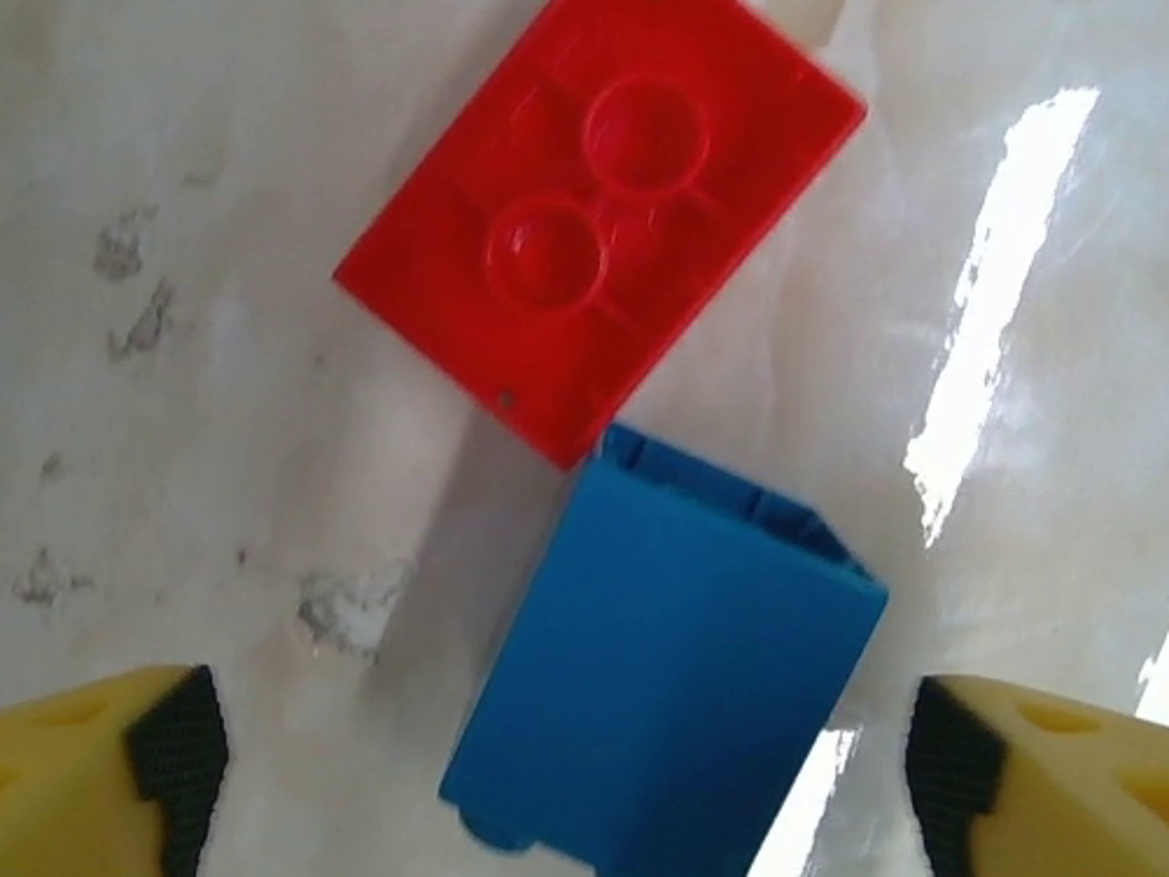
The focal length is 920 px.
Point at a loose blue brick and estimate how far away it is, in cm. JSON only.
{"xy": [668, 700], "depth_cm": 8.8}
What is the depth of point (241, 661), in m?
0.12
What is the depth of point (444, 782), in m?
0.09
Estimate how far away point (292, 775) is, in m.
0.12
